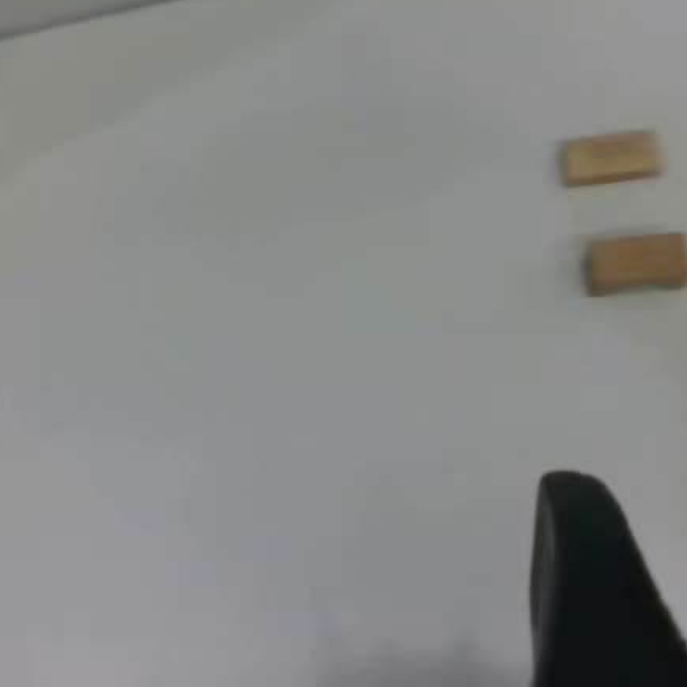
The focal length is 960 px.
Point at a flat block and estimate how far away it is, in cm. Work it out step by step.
Location: (610, 159)
Edge pixels: (561, 165), (659, 151)
Apparent span = sqrt((659 - 561)**2 + (165 - 151)**2) = 99 px
Physical span ~ 6.4 cm
Distance from the camera = focal length * physical span / apparent span = 960 * 6.4 / 99 = 62.1 cm
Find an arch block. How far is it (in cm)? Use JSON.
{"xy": [637, 261], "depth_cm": 61.1}
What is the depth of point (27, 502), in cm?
65.7
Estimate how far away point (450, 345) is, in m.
0.64
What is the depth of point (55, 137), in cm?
73.8
